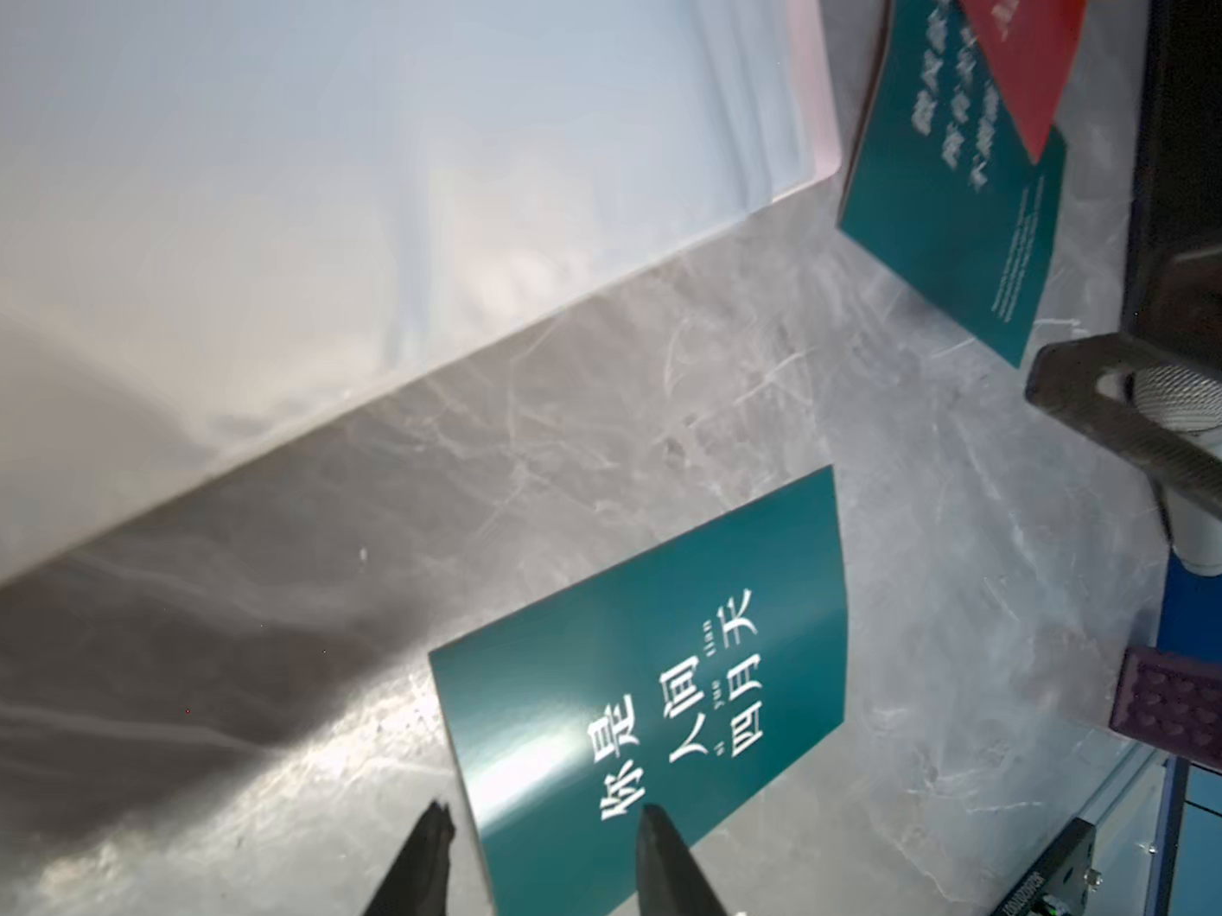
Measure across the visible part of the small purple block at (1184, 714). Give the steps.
Real span: about 5.8 cm
Endpoints: (1174, 753), (1199, 661)
Span in pixels = sqrt((1199 - 1174)^2 + (753 - 661)^2) = 95 px
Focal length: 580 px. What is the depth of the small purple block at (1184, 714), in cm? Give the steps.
Distance = focal length * real span / span in pixels = 580 * 5.8 / 95 = 35.4 cm
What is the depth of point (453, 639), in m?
0.124
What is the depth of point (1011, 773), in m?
0.314
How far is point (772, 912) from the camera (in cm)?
20.6
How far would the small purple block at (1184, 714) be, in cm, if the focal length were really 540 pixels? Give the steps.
Distance = focal length * real span / span in pixels = 540 * 5.8 / 95 = 33.0 cm
